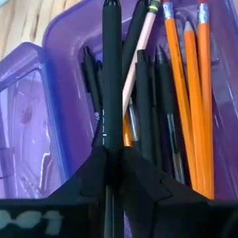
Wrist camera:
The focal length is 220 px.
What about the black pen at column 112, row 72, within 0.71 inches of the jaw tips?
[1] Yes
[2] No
2

